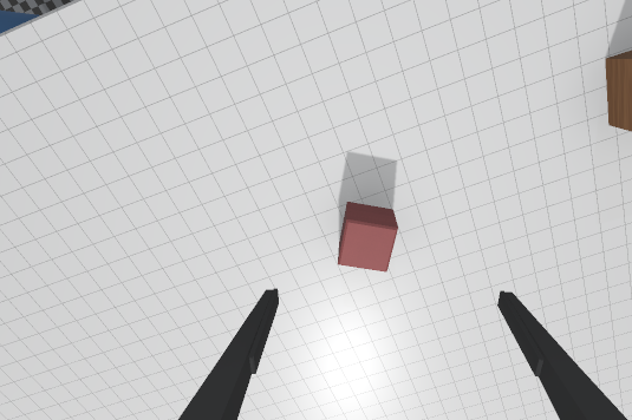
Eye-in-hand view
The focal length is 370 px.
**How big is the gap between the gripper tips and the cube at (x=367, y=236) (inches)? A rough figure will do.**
4 inches

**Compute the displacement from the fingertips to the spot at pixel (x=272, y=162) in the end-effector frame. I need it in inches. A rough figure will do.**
Left by 3 inches, then up by 1 inch, then forward by 5 inches

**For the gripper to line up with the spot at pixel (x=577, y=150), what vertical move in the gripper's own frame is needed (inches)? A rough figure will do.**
Up by 1 inch

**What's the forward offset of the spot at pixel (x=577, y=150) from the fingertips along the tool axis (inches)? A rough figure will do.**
5 inches

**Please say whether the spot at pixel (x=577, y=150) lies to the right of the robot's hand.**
Yes

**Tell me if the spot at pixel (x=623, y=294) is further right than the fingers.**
Yes

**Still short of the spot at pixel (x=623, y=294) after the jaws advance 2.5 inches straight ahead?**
Yes

